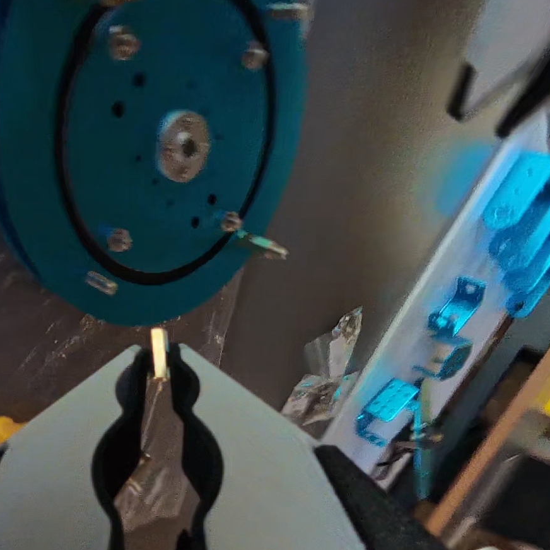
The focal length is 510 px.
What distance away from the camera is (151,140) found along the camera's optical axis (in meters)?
0.161

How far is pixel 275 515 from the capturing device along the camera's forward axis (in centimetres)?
7.6

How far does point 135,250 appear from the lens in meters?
0.168

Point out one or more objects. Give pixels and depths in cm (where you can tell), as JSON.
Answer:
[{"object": "blue round plate assembly", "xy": [142, 97], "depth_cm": 15.5}, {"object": "small brass standoff", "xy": [159, 352]}]

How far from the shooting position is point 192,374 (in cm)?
11.4

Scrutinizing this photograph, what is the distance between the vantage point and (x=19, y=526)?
0.212 feet

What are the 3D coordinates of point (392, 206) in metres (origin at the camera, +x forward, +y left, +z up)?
(0.355, -0.065, 0.035)

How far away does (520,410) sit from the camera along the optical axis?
121.4 cm

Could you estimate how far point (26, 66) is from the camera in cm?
12.6

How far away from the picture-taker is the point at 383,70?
0.965 ft

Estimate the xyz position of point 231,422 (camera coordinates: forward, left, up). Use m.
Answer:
(0.097, 0.009, -0.030)
